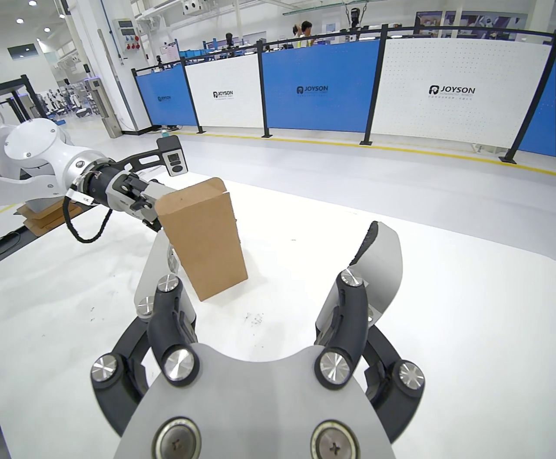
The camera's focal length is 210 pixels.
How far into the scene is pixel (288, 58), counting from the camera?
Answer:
about 2.30 meters
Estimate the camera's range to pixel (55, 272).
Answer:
about 0.40 meters
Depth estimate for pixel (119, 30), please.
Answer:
about 3.20 meters
